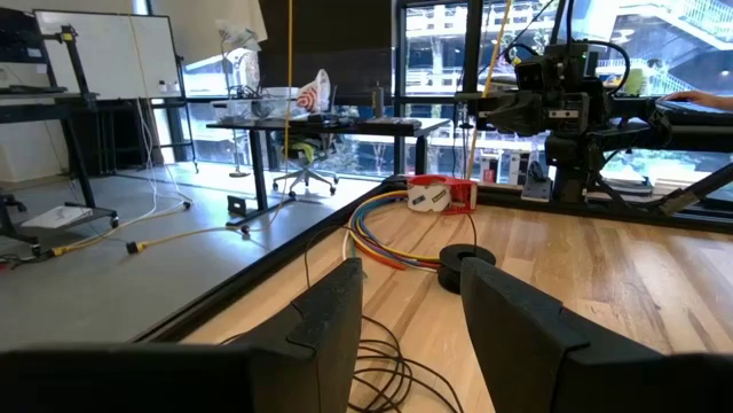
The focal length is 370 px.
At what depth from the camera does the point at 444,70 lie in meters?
3.26

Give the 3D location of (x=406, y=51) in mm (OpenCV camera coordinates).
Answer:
(325, -1438, 3342)

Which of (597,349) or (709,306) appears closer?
(597,349)

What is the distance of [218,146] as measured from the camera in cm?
439.8

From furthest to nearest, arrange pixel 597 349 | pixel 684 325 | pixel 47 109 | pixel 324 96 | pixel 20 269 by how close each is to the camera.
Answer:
pixel 324 96 > pixel 47 109 > pixel 20 269 > pixel 684 325 > pixel 597 349

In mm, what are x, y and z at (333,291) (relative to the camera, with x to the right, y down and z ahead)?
(-8, 17, 78)

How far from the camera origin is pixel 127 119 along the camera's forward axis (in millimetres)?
4143

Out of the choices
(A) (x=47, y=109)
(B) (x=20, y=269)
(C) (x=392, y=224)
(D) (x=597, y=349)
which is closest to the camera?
(D) (x=597, y=349)

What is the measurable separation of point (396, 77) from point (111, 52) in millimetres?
2775

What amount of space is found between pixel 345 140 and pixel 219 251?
1.76 metres

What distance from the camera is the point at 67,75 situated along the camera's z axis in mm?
2669

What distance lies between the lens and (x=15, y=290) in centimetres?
200.0

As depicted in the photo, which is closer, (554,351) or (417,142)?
(554,351)

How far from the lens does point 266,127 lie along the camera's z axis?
246.0cm

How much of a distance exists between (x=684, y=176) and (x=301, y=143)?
3.18 m

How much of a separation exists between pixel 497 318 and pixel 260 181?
3.15 metres

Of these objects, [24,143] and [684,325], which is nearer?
[684,325]

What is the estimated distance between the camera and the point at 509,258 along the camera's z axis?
52.6 cm

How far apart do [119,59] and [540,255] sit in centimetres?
439.6

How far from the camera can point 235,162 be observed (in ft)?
14.13

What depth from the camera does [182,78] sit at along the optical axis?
13.767 ft

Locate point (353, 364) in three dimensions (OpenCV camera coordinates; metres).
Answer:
(-0.004, 0.037, 0.089)

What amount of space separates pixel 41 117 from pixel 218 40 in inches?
77.76
